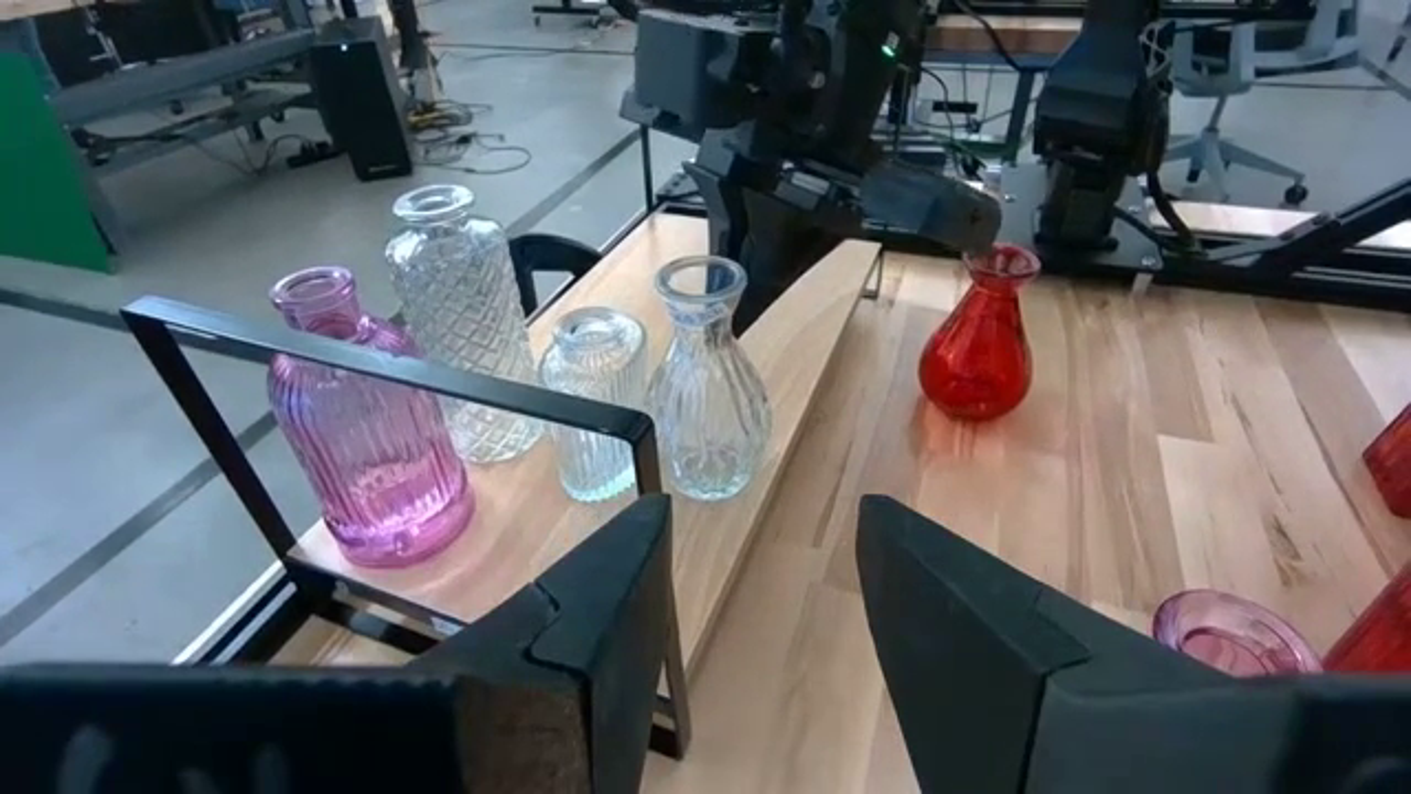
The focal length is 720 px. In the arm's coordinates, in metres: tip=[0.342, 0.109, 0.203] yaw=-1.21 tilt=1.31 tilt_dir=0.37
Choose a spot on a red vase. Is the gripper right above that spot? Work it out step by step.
Red vase: pixel (977, 373)
Going straight down, the gripper lands: below the picture
Offset right in the picture ≈ 0.145 m
Offset up in the picture ≈ 0.287 m
Picture right, in the arm's axes = (cos(yaw), sin(yaw)) = (cos(-1.21), sin(-1.21)) = (0.353, -0.936)
Picture up, in the arm's axes = (-sin(yaw), cos(yaw)) = (0.936, 0.353)
Move = offset right × picture right + offset up × picture up = 0.145 × (0.353, -0.936) + 0.287 × (0.936, 0.353) = (0.320, -0.034) m
Target = tip + move = (0.342, 0.109) + (0.320, -0.034) = (0.662, 0.075) m
Length of the move = √(0.320² + (-0.034)²) = 0.322 m
Lined up (within 0.02 m)? 0.322 ≥ 0.02, so no
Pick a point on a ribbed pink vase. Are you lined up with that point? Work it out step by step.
Ribbed pink vase: pixel (360, 422)
Going straight down, the gripper lands: below the picture
Offset right in the picture ≈ -0.156 m
Offset up in the picture ≈ 0.151 m
Picture right, in the arm's axes = (cos(yaw), sin(yaw)) = (cos(-1.21), sin(-1.21)) = (0.353, -0.936)
Picture up, in the arm's axes = (-sin(yaw), cos(yaw)) = (0.936, 0.353)
Move = offset right × picture right + offset up × picture up = -0.156 × (0.353, -0.936) + 0.151 × (0.936, 0.353) = (0.086, 0.199) m
Target = tip + move = (0.342, 0.109) + (0.086, 0.199) = (0.428, 0.308) m
Length of the move = √(0.086² + 0.199²) = 0.217 m
Lined up (within 0.02 m)? 0.217 ≥ 0.02, so no
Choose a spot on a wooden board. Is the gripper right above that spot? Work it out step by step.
Wooden board: pixel (532, 526)
Going straight down, the gripper lands: below the picture
Offset right in the picture ≈ -0.103 m
Offset up in the picture ≈ 0.164 m
Picture right, in the arm's axes = (cos(yaw), sin(yaw)) = (cos(-1.21), sin(-1.21)) = (0.353, -0.936)
Picture up, in the arm's axes = (-sin(yaw), cos(yaw)) = (0.936, 0.353)
Move = offset right × picture right + offset up × picture up = -0.103 × (0.353, -0.936) + 0.164 × (0.936, 0.353) = (0.117, 0.154) m
Target = tip + move = (0.342, 0.109) + (0.117, 0.154) = (0.459, 0.263) m
Length of the move = √(0.117² + 0.154²) = 0.193 m
Lined up (within 0.02 m)? 0.193 ≥ 0.02, so no
